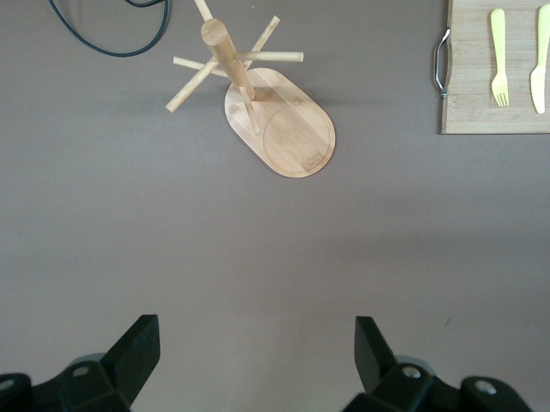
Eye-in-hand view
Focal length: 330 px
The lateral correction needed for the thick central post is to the left.
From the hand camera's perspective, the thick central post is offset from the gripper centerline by 213 mm up.
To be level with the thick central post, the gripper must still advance 164 mm.
